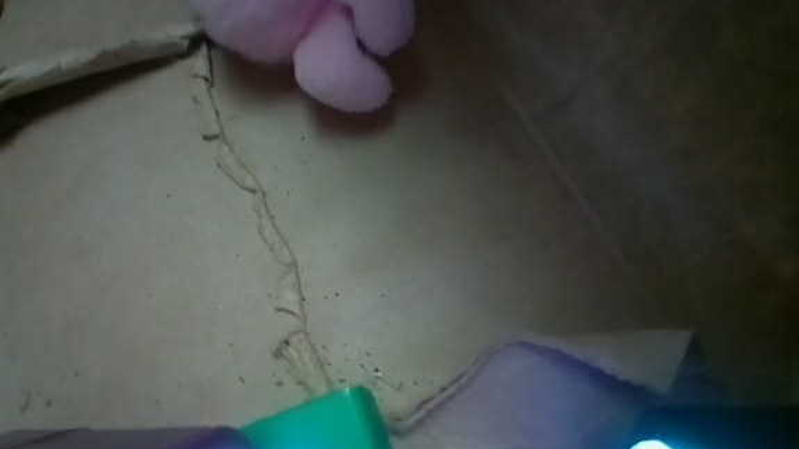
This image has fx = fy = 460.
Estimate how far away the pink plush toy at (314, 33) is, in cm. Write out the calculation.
True span ≈ 4.2 cm
Opposite edges: (207, 33), (410, 33)
Span in pixels = 410 - 207 = 203 px
Depth = focal length · true span / span in pixels = 460 · 4.2 / 203 = 9.5 cm
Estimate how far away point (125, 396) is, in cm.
9.0
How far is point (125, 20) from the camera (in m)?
0.113
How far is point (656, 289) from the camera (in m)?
0.094
